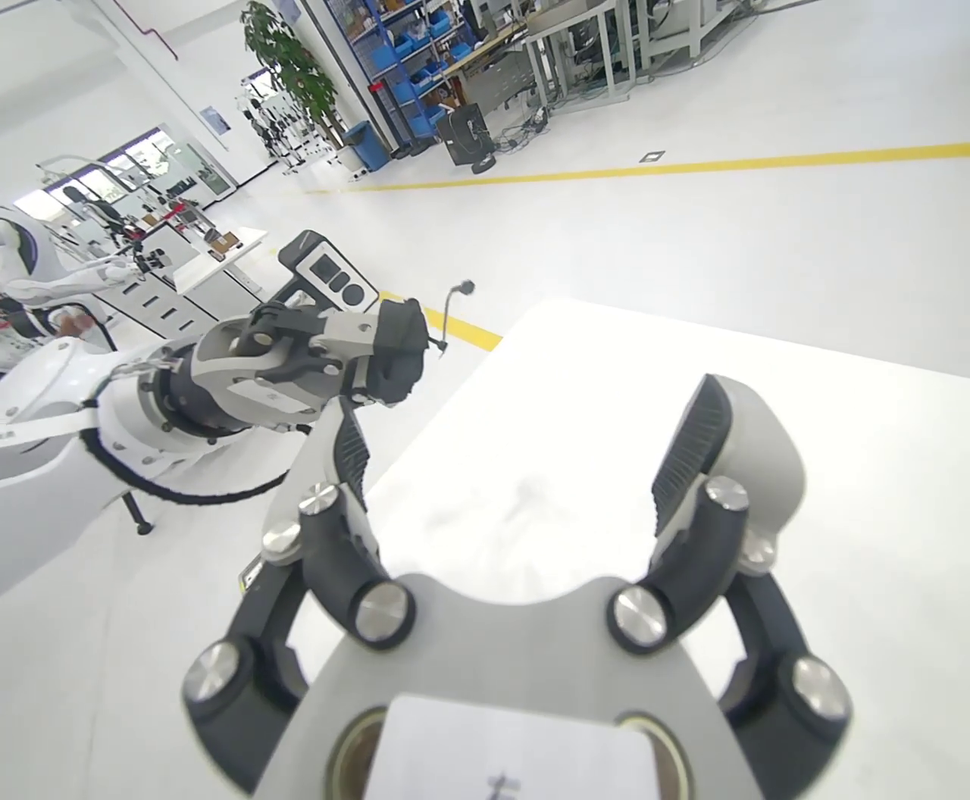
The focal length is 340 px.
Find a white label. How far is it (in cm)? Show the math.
Position in the image: (436, 748)
Edges: (378, 747), (652, 747)
Size in the image = 652 − 378 = 274 px
Real size ≈ 3.6 cm
Distance from the camera = focal length × real size / size in the image = 340 × 3.6 / 274 = 4.5 cm
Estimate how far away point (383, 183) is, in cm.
421.4
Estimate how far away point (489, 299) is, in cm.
187.6
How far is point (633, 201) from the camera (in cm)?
194.3
